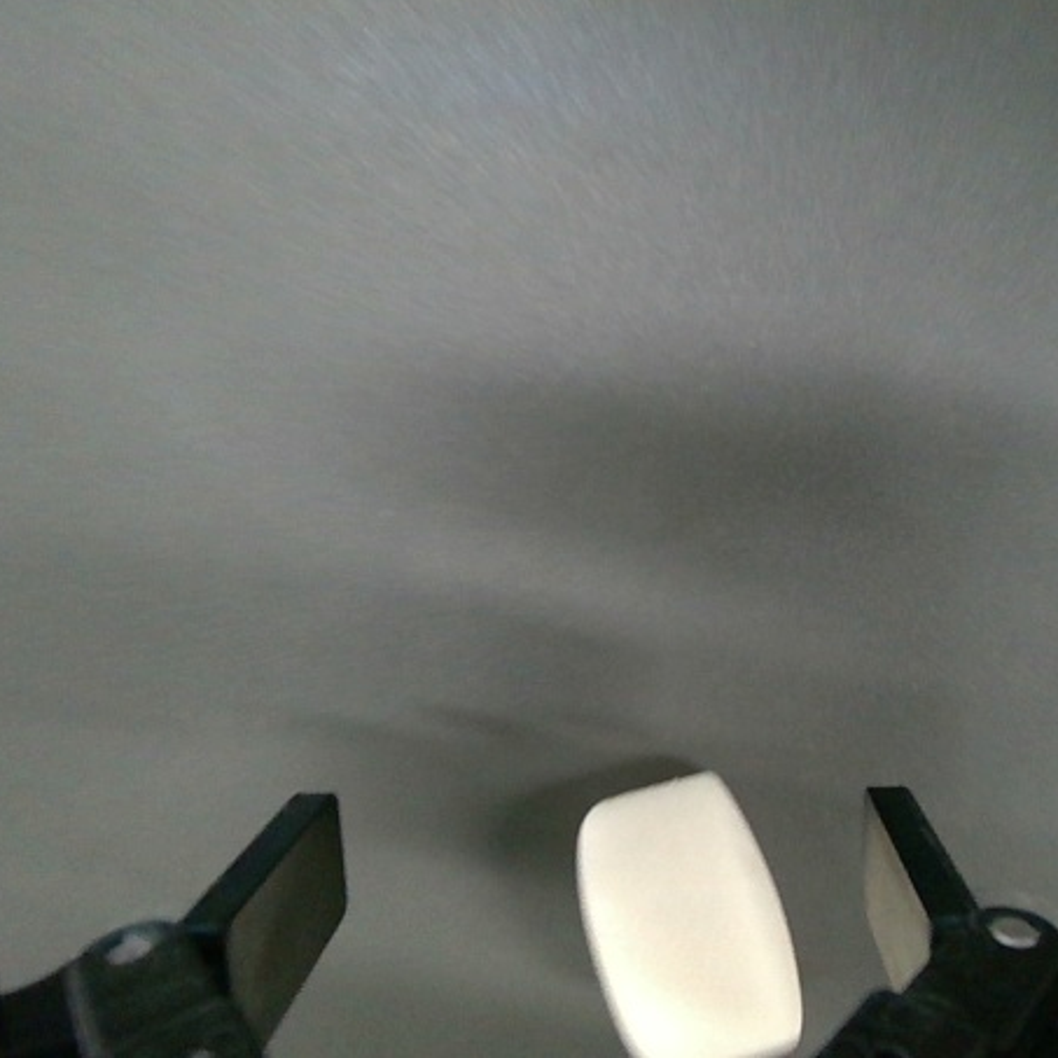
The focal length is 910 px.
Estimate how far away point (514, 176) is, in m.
0.169
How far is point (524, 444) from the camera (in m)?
0.182
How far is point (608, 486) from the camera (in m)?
0.185
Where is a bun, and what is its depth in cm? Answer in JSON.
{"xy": [685, 914], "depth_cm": 18.5}
